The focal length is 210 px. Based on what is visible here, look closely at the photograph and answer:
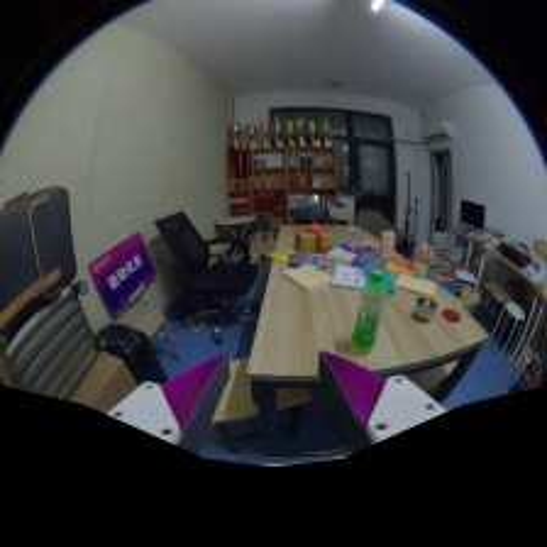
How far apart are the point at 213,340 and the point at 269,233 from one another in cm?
216.9

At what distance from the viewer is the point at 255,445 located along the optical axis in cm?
81.1

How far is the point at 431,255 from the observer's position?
2.569ft

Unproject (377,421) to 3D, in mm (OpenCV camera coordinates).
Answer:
(41, 60, 62)

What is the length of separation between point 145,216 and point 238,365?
1.35m

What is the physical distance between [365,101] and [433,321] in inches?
160.92

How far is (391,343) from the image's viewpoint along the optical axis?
495mm

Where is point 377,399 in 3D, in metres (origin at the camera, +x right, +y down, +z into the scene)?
(0.050, 0.062, 0.081)

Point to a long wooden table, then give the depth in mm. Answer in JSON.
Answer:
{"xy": [306, 338], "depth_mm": 555}

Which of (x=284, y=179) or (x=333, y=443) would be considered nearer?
(x=333, y=443)

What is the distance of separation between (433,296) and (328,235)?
66.3 cm

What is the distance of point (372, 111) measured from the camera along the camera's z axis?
8.935 ft

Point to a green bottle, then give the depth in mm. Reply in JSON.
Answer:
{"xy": [369, 316], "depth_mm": 445}

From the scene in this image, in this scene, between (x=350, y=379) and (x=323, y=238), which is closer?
(x=350, y=379)

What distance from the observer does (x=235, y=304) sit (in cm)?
206.0

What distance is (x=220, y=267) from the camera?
6.231ft

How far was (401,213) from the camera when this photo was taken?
349.6cm

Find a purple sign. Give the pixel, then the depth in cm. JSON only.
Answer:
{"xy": [123, 274], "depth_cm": 120.2}

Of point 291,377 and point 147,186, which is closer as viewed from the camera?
point 291,377

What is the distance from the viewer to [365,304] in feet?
1.47
